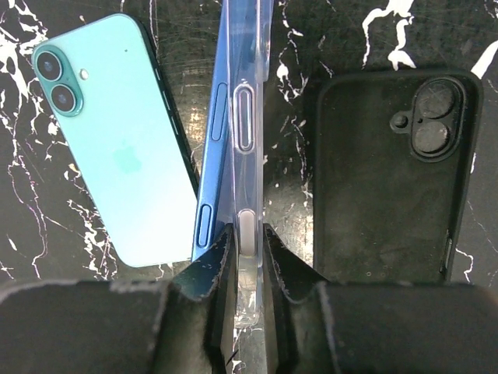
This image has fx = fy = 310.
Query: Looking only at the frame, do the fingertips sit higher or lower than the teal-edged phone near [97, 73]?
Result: lower
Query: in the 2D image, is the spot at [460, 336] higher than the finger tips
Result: no
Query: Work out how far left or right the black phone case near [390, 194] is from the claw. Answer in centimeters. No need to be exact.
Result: right by 8 centimeters
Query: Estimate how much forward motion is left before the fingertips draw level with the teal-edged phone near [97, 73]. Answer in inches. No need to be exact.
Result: 3 inches
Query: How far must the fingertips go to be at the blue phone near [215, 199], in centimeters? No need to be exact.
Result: 3 centimeters
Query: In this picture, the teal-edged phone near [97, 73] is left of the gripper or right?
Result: left
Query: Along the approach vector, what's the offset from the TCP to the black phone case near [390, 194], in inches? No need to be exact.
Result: 1 inch
